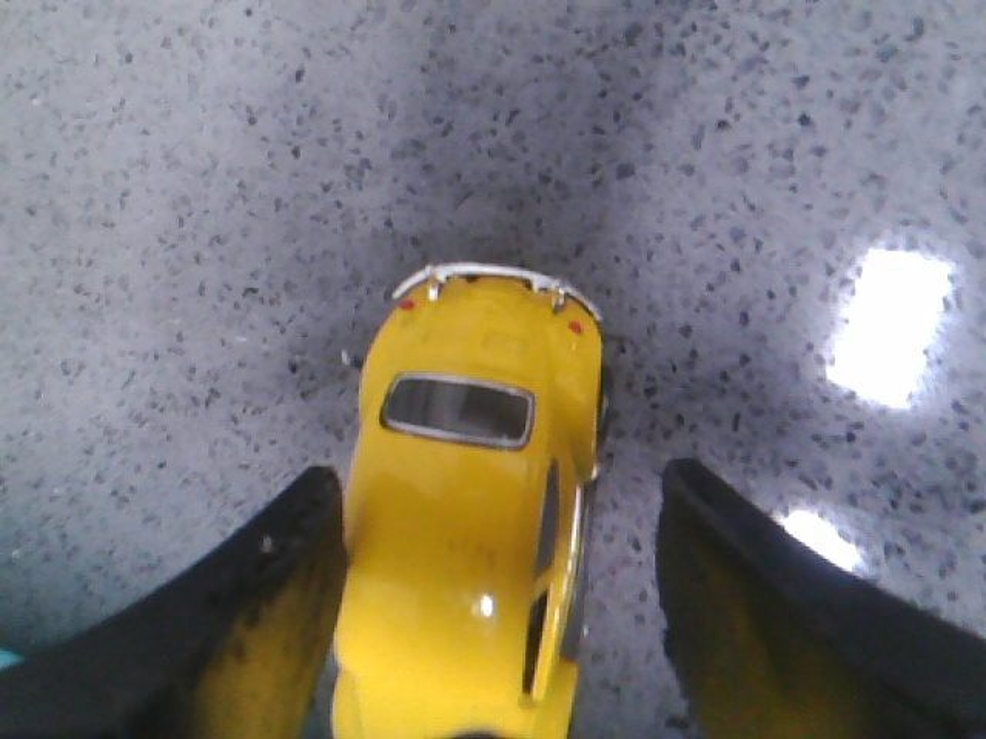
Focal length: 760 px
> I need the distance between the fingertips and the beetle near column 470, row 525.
~6 millimeters
